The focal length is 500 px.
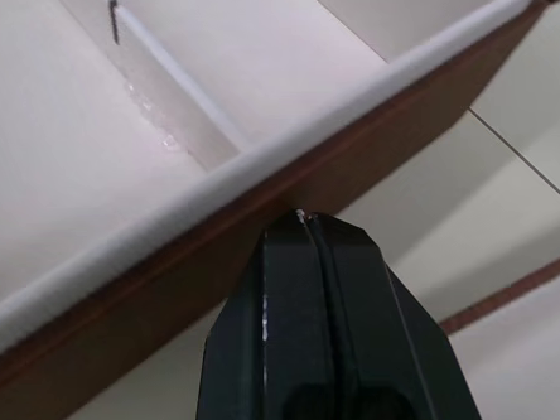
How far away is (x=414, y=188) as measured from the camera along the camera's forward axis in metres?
0.152

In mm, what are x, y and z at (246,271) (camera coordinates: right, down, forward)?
(-5, 9, 72)

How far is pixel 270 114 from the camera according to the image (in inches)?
6.05

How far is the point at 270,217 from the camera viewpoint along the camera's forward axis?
8.9 cm

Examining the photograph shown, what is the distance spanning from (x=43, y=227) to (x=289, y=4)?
0.379 feet

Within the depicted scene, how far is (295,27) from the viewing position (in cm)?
17.4

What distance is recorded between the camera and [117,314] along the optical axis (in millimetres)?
76

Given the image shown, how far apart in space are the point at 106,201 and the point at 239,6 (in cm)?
8.7

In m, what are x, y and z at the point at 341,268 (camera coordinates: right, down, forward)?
(0.008, 0.008, 0.069)

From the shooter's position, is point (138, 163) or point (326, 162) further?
point (138, 163)

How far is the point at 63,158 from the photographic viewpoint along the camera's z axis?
0.138 meters

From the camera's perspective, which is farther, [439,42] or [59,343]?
[439,42]

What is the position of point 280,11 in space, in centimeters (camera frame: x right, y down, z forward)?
(0.0, -7.2, 17.6)

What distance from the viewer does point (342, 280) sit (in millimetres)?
67

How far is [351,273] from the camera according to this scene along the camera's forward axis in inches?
2.72

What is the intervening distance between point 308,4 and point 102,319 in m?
0.146

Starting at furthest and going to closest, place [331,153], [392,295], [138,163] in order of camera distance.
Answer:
[138,163]
[331,153]
[392,295]

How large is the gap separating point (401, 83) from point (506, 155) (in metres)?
0.087

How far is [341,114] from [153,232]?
3.8cm

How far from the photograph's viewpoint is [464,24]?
104mm

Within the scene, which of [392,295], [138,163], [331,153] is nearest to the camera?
[392,295]

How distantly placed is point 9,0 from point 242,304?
0.150m

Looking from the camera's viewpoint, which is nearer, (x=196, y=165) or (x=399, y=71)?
(x=399, y=71)
